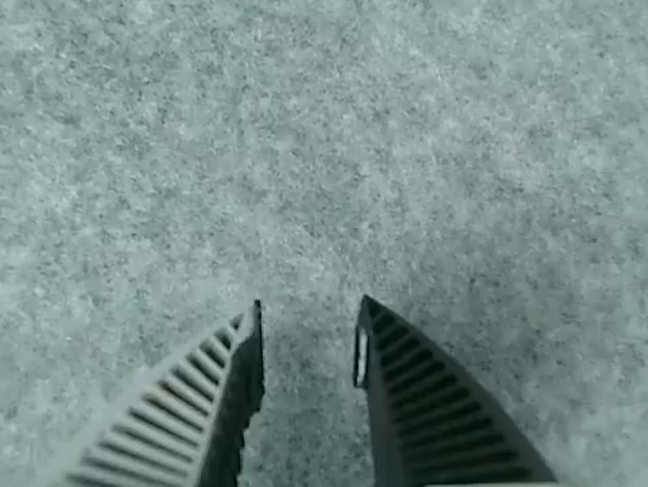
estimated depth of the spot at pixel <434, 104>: 6 inches
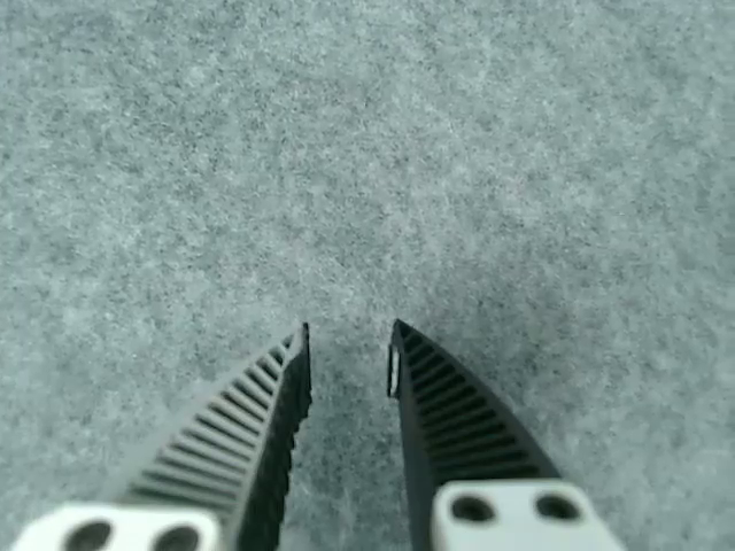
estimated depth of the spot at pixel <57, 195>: 6 inches
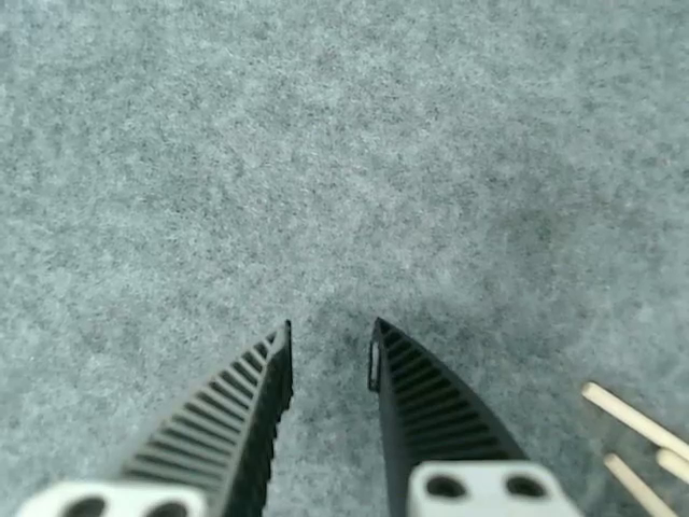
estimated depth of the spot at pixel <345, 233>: 6 inches
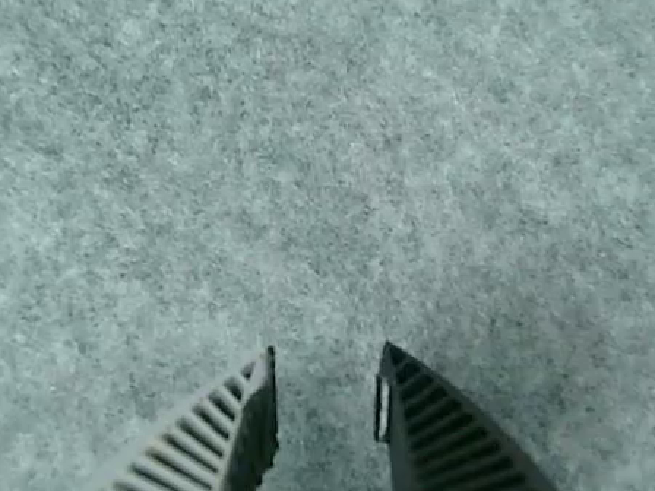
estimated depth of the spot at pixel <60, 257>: 6 inches
